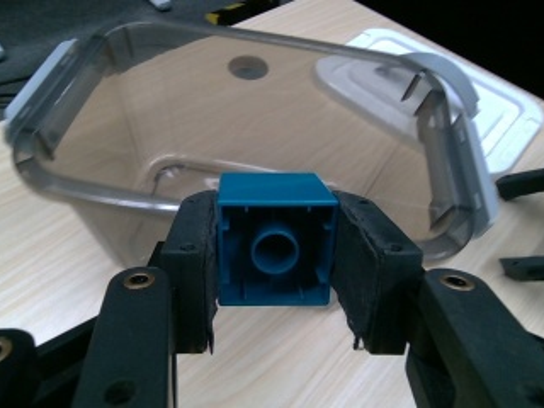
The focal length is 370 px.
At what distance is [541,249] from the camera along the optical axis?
0.346 metres

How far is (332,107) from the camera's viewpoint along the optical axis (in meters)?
0.299

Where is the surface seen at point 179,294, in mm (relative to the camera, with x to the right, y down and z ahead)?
(-20, 19, 76)

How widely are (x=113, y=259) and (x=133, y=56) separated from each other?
0.497 ft

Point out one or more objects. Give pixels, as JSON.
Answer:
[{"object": "clear tub", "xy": [140, 153]}, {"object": "blue toy brick", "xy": [274, 238]}]

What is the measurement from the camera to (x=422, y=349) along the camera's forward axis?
0.242 feet

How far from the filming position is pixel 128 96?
282 millimetres

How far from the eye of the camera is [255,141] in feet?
1.114

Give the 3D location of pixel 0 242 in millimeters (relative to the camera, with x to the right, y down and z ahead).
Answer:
(-219, 31, 280)

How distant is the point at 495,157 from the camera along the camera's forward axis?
39.5 centimetres

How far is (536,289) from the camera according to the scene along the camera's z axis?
32.0 cm

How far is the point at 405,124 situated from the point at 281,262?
0.214 m

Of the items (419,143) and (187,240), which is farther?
(419,143)

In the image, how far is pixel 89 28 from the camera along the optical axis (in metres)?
1.528

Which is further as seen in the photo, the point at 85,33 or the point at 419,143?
the point at 85,33

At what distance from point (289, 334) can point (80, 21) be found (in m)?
1.778

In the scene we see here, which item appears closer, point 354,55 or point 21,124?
point 21,124

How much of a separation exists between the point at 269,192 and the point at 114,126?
21.9cm
